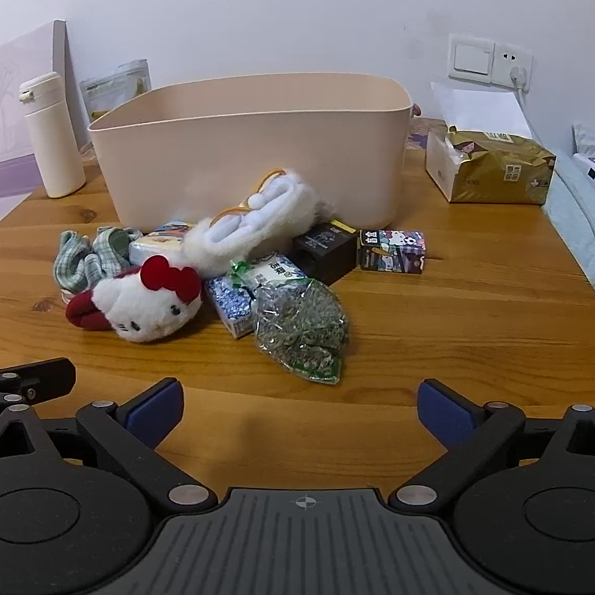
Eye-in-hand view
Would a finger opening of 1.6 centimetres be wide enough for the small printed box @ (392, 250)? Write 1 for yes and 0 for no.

0

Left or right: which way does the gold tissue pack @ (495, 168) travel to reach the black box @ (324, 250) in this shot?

left

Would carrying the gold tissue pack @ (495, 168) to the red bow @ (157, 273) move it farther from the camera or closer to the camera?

closer

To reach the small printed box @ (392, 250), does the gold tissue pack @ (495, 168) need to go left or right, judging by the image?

left

